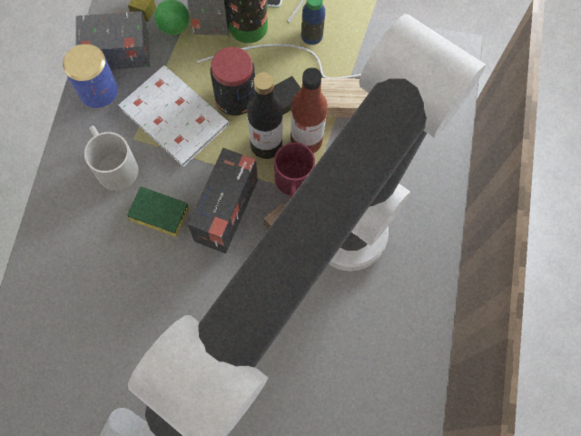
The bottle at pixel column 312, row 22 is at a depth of 1.28 m.
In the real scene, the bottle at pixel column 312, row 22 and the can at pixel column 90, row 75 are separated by 0.41 m, point to point.
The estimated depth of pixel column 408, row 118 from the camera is 0.77 m.
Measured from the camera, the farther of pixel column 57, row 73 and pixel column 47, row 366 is pixel column 57, row 73.
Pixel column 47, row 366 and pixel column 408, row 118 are 0.75 m apart.
